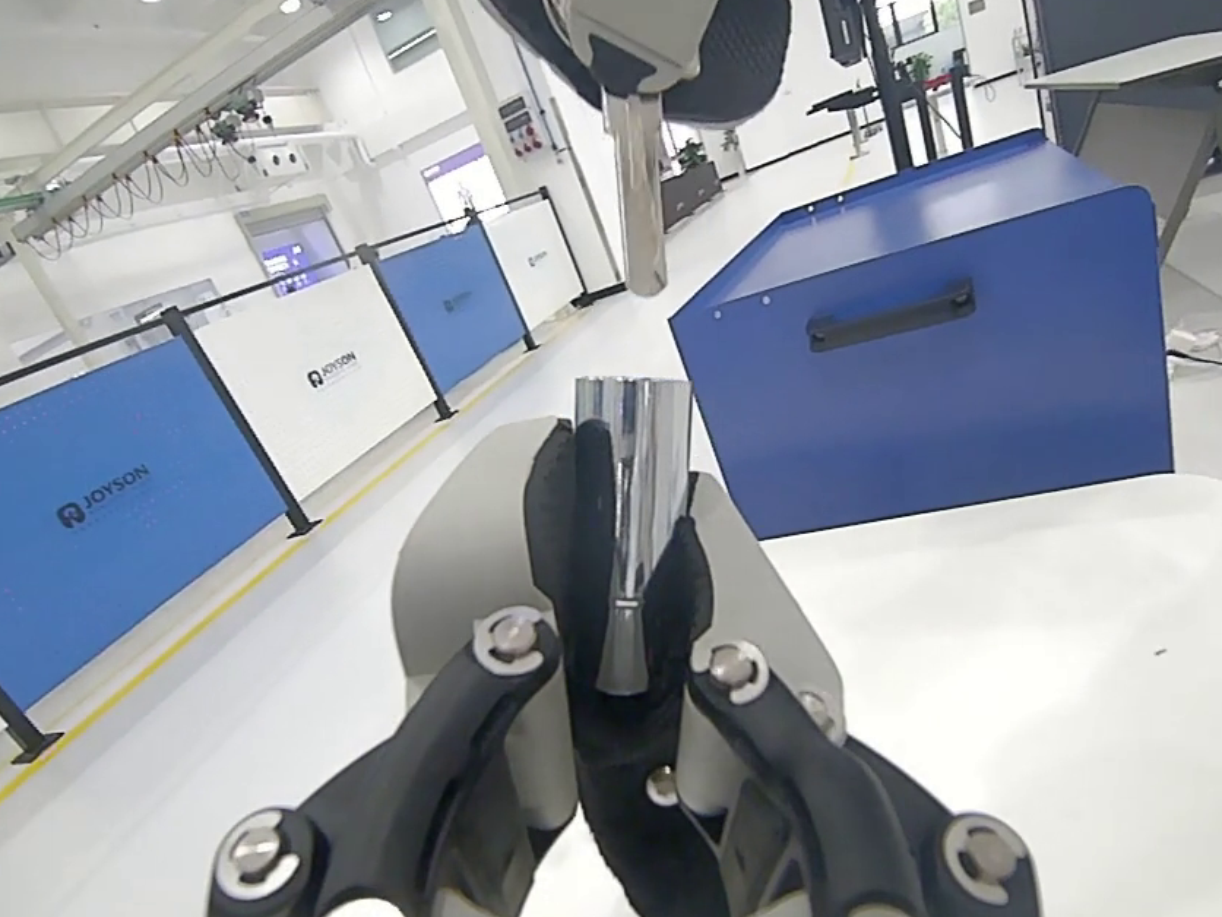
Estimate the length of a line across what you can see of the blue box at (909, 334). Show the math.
Real size ≈ 40.5 cm
Opposite edges: (686, 372), (1160, 292)
Size in the image = sqrt((1160 - 686)^2 + (372 - 292)^2) = 481 px
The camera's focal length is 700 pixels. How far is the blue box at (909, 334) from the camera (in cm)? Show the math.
Distance from the camera = focal length * real size / size in the image = 700 * 40.5 / 481 = 58.9 cm
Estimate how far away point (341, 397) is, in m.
3.948
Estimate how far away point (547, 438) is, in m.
0.116
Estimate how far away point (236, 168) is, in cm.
596.0
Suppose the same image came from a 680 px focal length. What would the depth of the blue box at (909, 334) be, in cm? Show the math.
Distance from the camera = focal length * real size / size in the image = 680 * 40.5 / 481 = 57.3 cm
